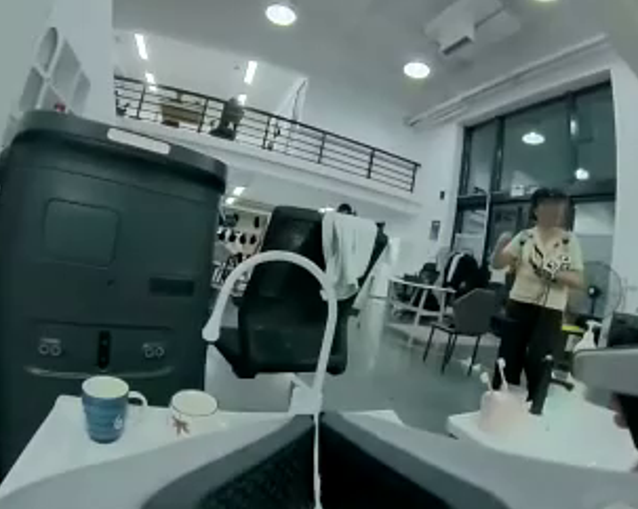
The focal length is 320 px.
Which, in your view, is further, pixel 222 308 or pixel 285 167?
pixel 285 167

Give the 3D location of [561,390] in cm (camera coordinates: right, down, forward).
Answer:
(82.4, 46.0, 87.4)

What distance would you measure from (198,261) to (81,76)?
2.28 metres

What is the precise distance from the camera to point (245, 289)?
106.5cm

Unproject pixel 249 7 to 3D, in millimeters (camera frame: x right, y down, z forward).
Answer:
(-1191, -4276, 4606)

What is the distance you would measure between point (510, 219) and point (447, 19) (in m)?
3.84

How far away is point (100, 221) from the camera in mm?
595

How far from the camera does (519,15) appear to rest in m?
3.91

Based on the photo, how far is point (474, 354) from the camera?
115.22 inches

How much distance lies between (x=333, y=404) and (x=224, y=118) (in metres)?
5.61

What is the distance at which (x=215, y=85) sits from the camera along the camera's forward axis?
5.55m

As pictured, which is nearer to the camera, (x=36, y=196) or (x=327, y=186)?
(x=36, y=196)

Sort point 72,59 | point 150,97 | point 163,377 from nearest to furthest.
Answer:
point 163,377 < point 72,59 < point 150,97

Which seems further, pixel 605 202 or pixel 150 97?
pixel 150 97

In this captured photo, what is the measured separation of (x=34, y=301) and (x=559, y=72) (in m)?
6.82

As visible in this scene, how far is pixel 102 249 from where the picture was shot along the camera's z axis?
60.2cm

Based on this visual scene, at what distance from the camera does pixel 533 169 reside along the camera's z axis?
17.238 feet

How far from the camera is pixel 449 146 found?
22.551 feet

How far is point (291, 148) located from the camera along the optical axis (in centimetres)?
635.9

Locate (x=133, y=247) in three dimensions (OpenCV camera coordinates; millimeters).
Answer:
(-411, -17, 647)

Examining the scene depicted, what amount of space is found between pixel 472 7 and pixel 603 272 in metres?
4.53

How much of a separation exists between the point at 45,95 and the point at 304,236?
1826 millimetres

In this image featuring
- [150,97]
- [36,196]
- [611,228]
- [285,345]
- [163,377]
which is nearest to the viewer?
[36,196]
